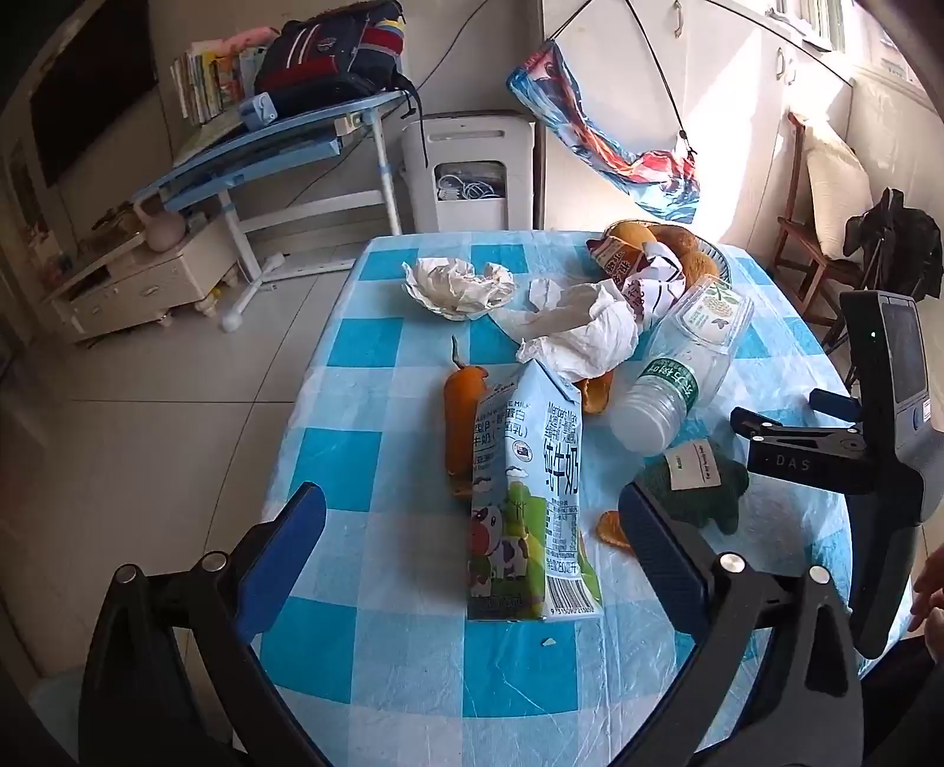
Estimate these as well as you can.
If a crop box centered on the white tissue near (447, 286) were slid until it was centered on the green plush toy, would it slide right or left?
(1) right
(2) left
1
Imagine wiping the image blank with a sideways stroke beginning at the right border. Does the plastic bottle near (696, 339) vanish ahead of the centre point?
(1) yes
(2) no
1
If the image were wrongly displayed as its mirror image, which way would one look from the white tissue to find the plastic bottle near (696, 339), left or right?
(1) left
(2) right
1
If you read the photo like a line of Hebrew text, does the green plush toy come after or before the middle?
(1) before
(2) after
1
